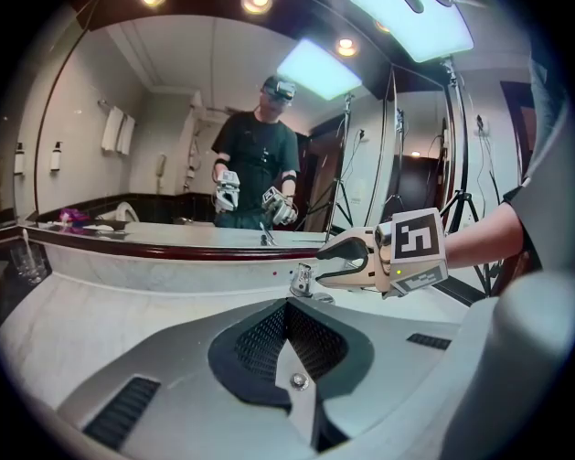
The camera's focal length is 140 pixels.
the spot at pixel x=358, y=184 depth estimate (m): 0.936
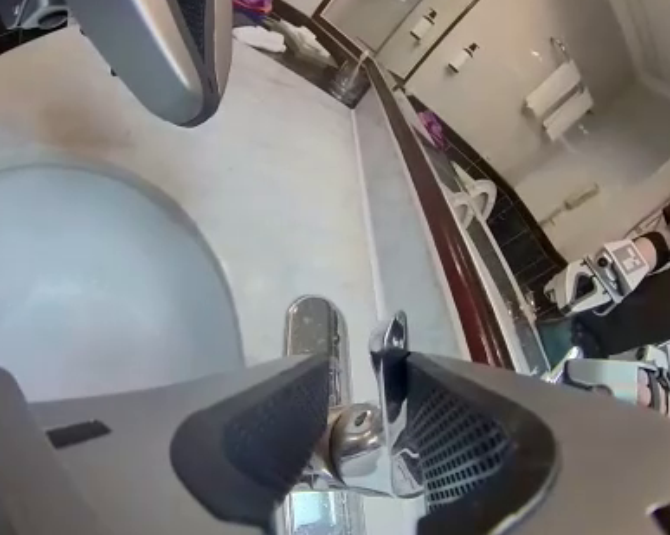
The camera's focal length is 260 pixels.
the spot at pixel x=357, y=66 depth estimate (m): 0.557
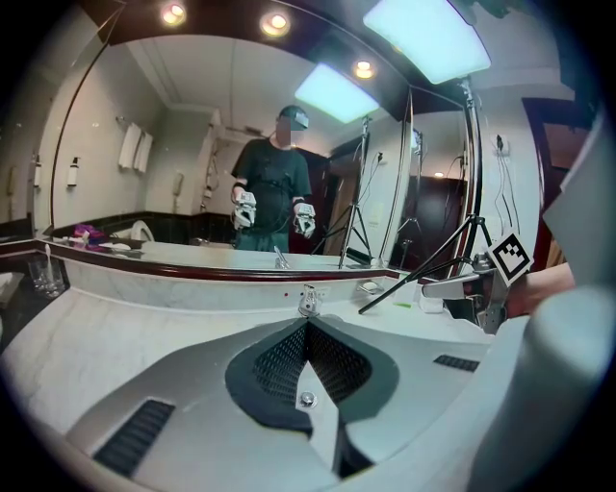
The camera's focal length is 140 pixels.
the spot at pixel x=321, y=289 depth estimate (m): 0.473
